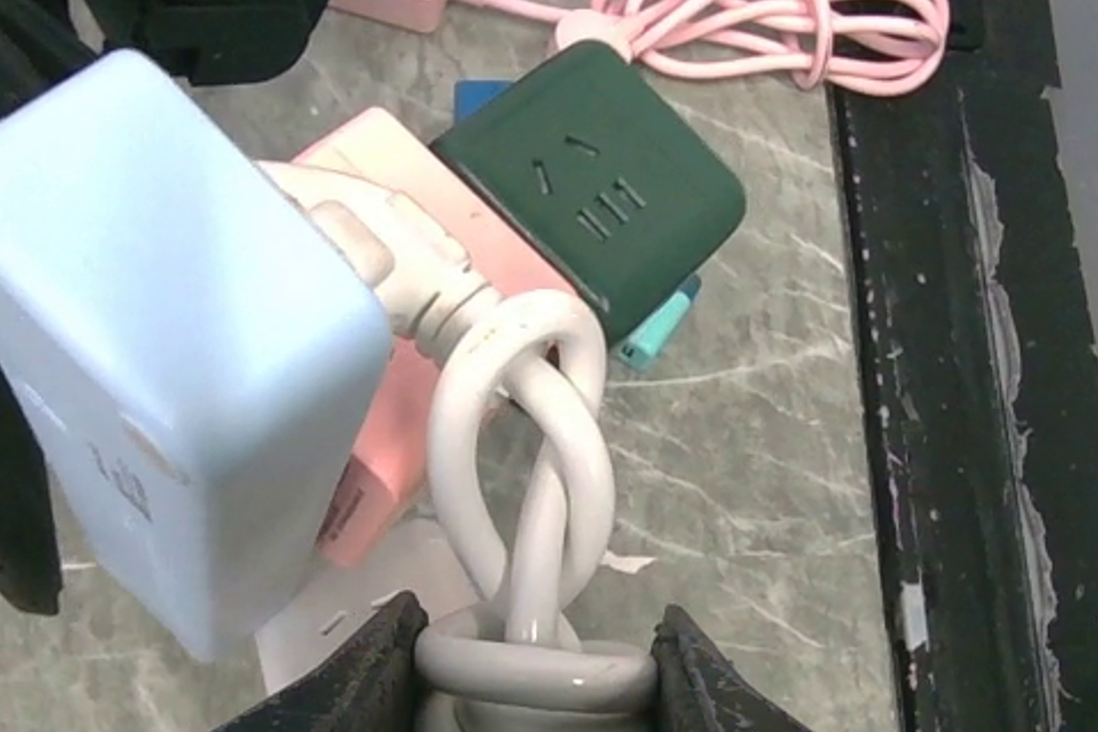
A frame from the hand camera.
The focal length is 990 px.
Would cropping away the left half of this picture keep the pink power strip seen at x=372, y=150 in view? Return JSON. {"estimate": "no"}
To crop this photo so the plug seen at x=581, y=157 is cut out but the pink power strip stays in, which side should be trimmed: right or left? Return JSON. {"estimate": "right"}
